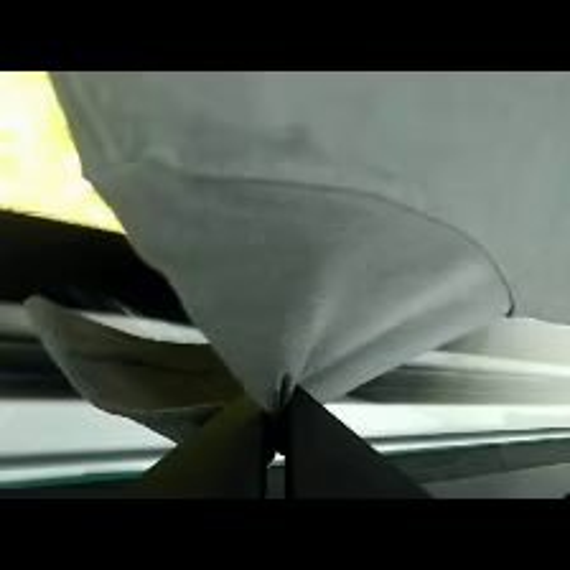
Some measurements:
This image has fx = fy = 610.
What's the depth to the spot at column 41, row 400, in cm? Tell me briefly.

Close to 26.0 cm.

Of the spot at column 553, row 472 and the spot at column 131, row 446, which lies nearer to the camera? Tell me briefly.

The spot at column 131, row 446 is nearer.

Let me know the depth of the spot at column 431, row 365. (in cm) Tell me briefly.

The spot at column 431, row 365 sits about 43.8 cm away.

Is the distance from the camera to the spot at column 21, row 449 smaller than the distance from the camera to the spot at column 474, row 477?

Yep

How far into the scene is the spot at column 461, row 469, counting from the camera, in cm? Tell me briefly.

It's about 47.5 cm away.

